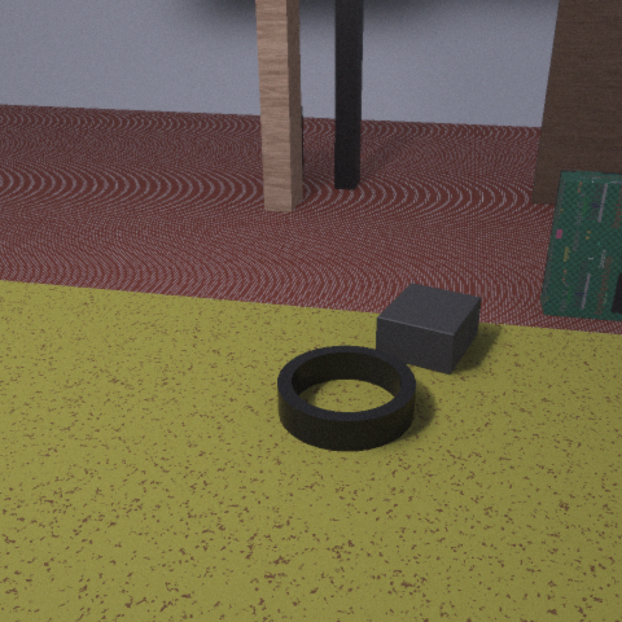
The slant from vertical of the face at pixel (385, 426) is 0 degrees.
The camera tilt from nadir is 63 degrees.
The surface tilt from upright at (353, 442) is 0 degrees.
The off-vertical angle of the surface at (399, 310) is 90 degrees.
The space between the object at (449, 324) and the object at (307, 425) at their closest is 3 cm.
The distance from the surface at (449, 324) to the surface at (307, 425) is 15 cm.
